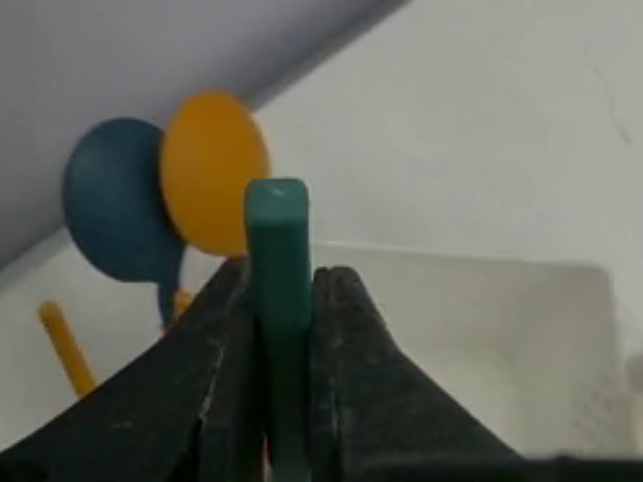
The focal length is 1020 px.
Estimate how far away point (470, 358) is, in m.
0.446
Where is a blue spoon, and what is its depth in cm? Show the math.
Location: (120, 221)
Edges: (70, 235), (167, 217)
Size in pixels = sqrt((167 - 70)^2 + (235 - 217)^2) = 99 px
True size ≈ 2.5 cm
Depth = focal length * true size / size in pixels = 1020 * 2.5 / 99 = 25.8 cm
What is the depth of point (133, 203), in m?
0.259
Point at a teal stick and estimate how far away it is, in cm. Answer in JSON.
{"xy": [276, 203], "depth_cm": 11.4}
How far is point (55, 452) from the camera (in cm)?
7.9
